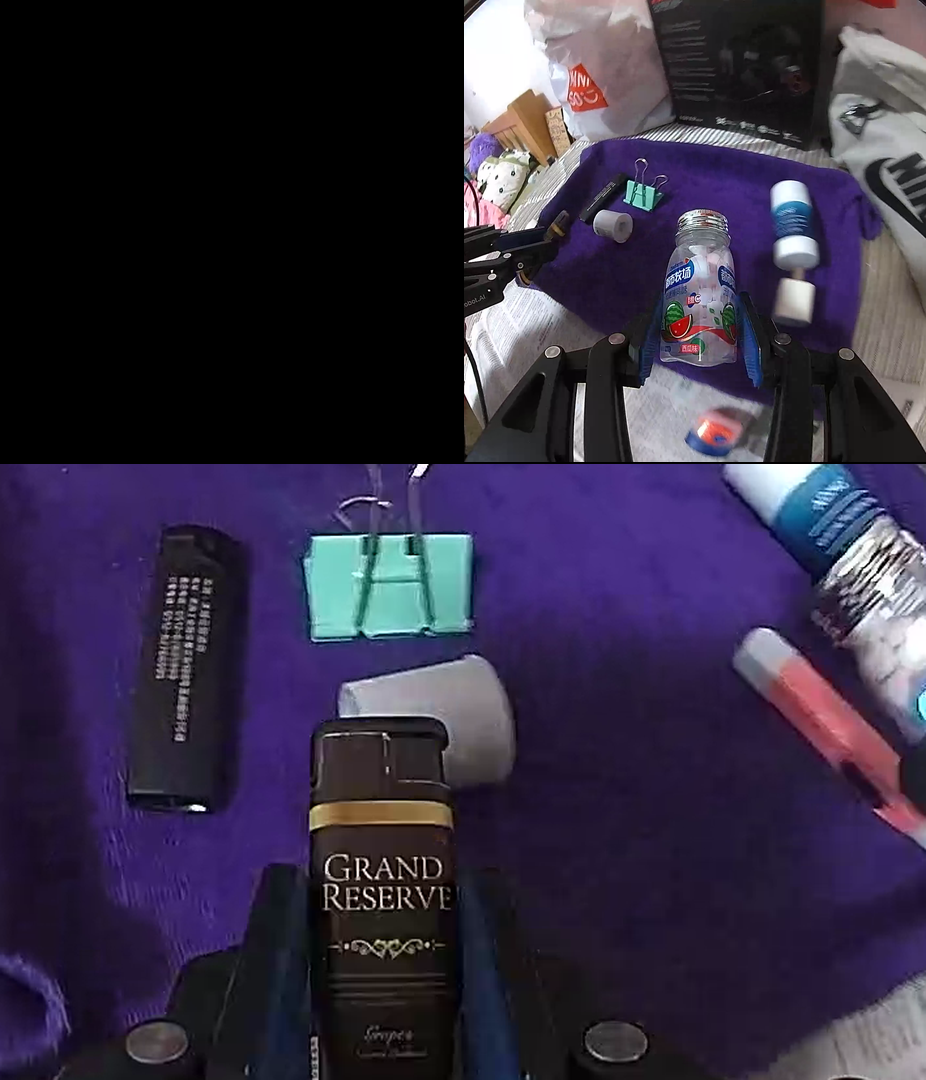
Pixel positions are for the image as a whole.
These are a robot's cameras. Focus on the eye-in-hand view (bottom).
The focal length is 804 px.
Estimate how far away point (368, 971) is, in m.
0.11
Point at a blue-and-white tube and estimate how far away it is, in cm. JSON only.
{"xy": [806, 500], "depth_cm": 23.5}
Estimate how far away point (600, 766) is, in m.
0.20
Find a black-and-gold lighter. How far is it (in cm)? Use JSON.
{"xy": [388, 956], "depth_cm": 11.1}
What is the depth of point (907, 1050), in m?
0.17
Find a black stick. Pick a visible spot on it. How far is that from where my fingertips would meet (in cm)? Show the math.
Where the fingertips would meet: pixel (380, 896), depth ≈ 13.1 cm
Black stick: pixel (188, 689), depth ≈ 18.3 cm
Forward = object depth - fingertip depth = 18.3 - 13.1 = 5.2 cm
Right of the fingertips ≈ -4.5 cm
Down from the fingertips ≈ -3.4 cm
Total distance = √(forward² + right² + down²) = √(5.2² + (-4.5)² + (-3.4)²) = 7.7 cm
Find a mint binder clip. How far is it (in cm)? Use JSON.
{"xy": [390, 584], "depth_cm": 20.5}
